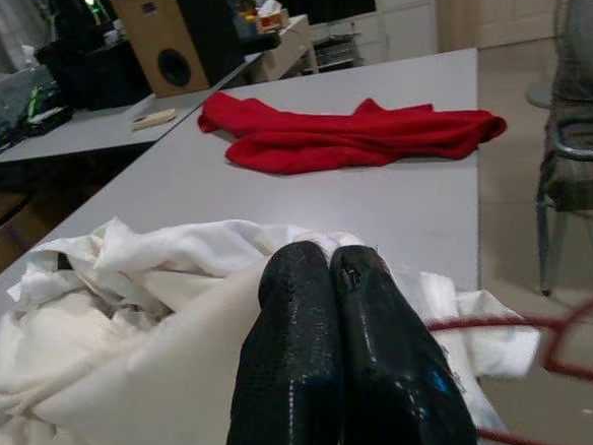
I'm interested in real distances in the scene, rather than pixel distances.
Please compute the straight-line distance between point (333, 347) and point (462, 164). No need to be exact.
568 mm.
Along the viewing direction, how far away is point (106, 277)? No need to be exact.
374 mm.
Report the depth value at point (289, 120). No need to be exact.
744 mm.
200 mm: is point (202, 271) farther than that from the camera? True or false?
True.
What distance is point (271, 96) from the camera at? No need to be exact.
1026 mm.
